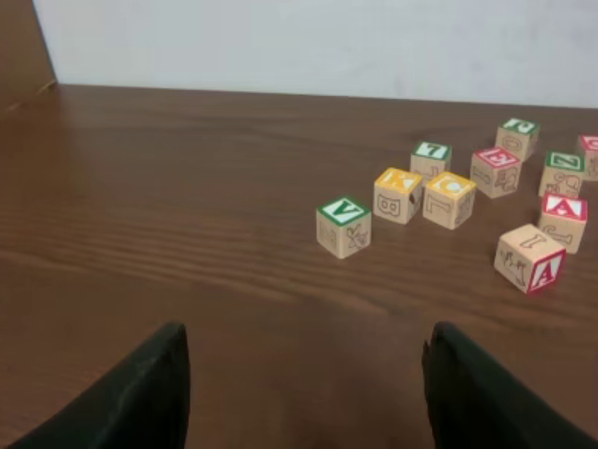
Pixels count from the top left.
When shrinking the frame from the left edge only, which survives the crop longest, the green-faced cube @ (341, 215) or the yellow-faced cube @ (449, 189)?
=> the yellow-faced cube
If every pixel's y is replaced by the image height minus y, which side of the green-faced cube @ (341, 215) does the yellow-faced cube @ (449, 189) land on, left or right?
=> right
